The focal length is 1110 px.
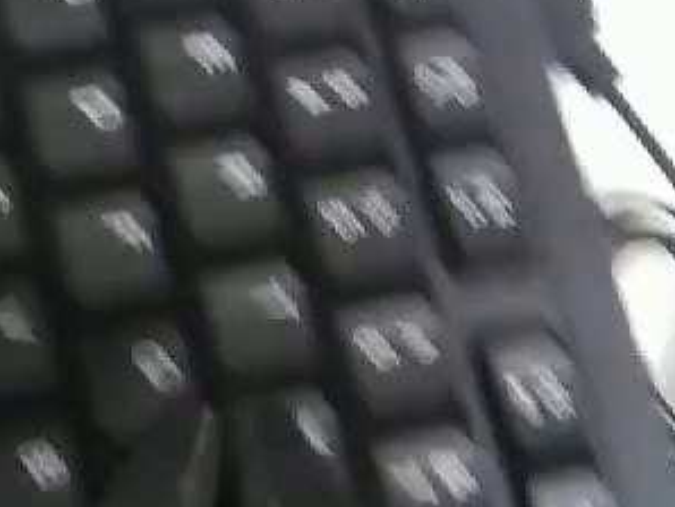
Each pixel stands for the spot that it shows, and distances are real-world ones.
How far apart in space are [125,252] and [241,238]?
0.017 meters

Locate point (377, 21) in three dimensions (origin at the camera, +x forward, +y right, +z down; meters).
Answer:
(0.175, 0.006, -0.036)

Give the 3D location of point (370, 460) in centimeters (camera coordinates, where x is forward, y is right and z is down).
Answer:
(16.1, 0.4, 2.9)

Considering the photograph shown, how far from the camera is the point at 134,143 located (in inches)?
6.37

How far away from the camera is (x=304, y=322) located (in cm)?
16.2

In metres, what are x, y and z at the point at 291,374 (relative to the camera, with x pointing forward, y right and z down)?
(0.160, -0.007, 0.017)

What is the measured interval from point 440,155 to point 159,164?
43 millimetres

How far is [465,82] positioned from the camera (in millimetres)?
176

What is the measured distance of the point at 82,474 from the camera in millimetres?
151

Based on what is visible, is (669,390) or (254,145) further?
(669,390)

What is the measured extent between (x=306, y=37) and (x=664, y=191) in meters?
0.074

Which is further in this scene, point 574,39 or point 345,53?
point 574,39

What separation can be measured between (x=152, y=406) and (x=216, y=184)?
34mm

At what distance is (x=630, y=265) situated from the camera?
0.202 meters

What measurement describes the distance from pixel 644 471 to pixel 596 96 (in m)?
0.064

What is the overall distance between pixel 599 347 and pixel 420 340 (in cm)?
2.8

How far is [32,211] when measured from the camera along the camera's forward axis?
6.17 inches

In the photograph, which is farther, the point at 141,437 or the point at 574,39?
the point at 574,39

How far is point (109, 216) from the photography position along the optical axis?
6.24 inches

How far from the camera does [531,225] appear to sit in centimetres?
17.5

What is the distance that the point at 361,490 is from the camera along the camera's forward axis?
159 mm
